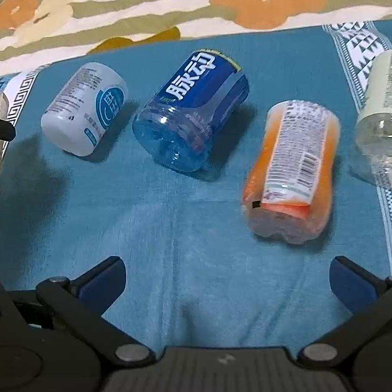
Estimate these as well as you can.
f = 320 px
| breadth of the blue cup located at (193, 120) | 0.055 m |
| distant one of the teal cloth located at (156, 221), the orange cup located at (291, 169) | the teal cloth |
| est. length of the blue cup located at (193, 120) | 0.103 m |
